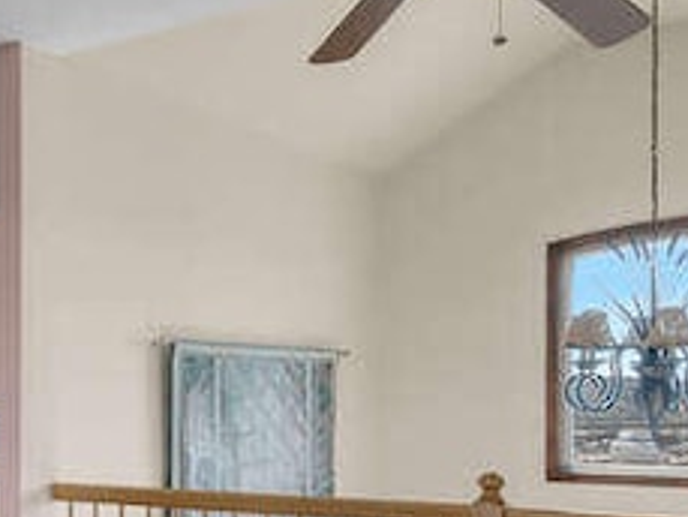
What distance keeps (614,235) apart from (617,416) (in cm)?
88

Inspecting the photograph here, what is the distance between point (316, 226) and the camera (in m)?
5.32

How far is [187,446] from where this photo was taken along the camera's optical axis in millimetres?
4061

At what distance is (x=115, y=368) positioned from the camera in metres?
3.75

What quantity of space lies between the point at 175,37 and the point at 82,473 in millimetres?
1669

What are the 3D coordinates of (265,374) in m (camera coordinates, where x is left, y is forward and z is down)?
(0.36, 4.65, 0.53)

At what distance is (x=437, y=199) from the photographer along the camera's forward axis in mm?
5763

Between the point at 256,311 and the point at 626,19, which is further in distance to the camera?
the point at 256,311

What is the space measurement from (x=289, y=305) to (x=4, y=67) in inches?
76.0

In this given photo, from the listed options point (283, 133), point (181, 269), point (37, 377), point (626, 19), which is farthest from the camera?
point (283, 133)

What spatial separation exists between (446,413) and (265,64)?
2.16 meters

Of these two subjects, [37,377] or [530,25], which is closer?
[37,377]

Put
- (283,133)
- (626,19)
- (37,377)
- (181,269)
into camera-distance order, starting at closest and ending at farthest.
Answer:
(626,19) < (37,377) < (181,269) < (283,133)

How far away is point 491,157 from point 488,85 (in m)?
0.36

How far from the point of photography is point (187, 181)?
431 cm

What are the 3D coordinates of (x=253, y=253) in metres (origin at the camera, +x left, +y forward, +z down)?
(0.42, 4.73, -0.01)

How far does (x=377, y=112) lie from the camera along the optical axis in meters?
5.29

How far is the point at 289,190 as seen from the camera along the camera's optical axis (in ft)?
16.7

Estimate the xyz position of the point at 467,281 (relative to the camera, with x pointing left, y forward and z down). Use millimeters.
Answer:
(-626, 5625, 136)

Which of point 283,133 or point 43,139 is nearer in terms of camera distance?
point 43,139

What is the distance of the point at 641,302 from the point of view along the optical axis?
17.3 feet

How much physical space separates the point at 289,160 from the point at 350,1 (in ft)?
3.48

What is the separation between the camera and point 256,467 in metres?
4.52
